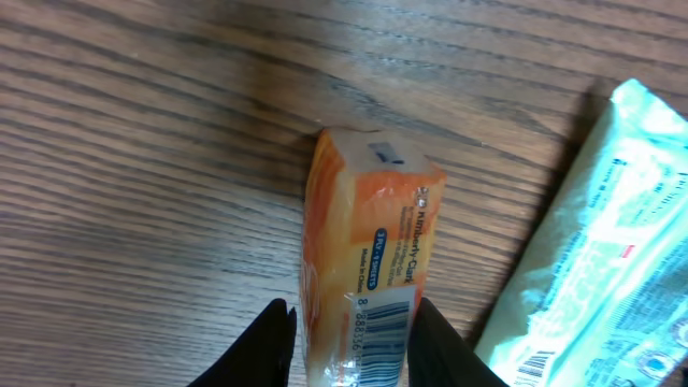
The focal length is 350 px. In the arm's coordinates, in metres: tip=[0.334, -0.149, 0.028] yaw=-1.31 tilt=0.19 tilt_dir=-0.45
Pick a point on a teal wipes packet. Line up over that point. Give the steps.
Teal wipes packet: pixel (586, 328)
Where the gripper would land: (342, 318)
Error right in the image ~ 0.095 m
Error up in the image ~ -0.025 m
Image right, in the arm's axes = (cos(yaw), sin(yaw)) = (cos(-1.31), sin(-1.31)) = (0.258, -0.966)
Image up, in the arm's axes = (-sin(yaw), cos(yaw)) = (0.966, 0.258)
Move = error right * image right + error up * image up = 0.095 * (0.258, -0.966) + (-0.025) * (0.966, 0.258) = (0.000, -0.098) m
New position = tip + move = (0.334, -0.149) + (0.000, -0.098) = (0.334, -0.247) m
Length of the move = sqrt(0.000**2 + (-0.098)**2) = 0.098 m
Lined up to begin with (within 0.02 m)? 0.098 >= 0.02, so no
